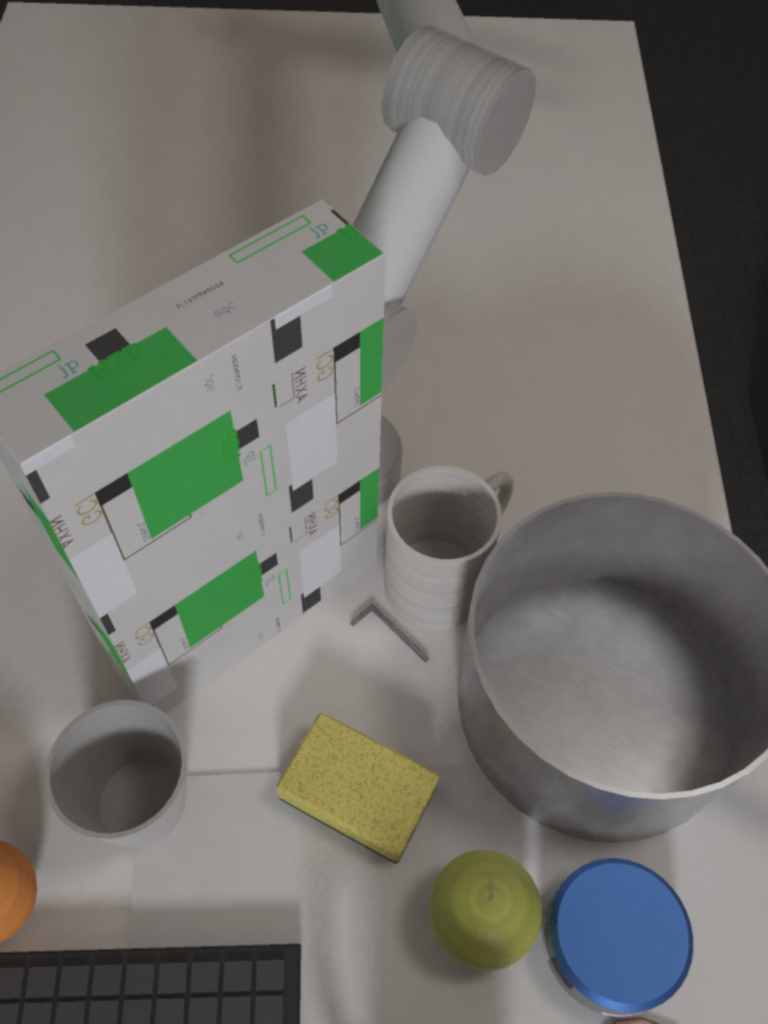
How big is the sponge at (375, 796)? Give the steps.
Actual span ≈ 9.0 cm
Edges: (295, 754), (419, 820)
Span in the image = √((419 − 295)² + (820 − 754)²) = 140 px
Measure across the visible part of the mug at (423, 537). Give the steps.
Actual span ≈ 6.8 cm
Edges: (387, 526), (486, 557)
Span in the image = √((486 − 387)² + (557 − 526)²) = 104 px
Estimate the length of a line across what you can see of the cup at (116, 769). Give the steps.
Actual span ≈ 8.4 cm
Edges: (116, 701), (116, 844)
Span in the image = 844 − 701 = 143 px
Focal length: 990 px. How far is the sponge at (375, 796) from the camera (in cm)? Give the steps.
Depth = focal length × actual span ÷ span in the image = 990 × 9.0 ÷ 140 = 63.6 cm
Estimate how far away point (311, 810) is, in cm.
63.0
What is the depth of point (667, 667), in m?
0.704
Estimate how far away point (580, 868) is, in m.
0.604
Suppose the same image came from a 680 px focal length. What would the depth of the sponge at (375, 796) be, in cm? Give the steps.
Depth = focal length × actual span ÷ span in the image = 680 × 9.0 ÷ 140 = 43.7 cm
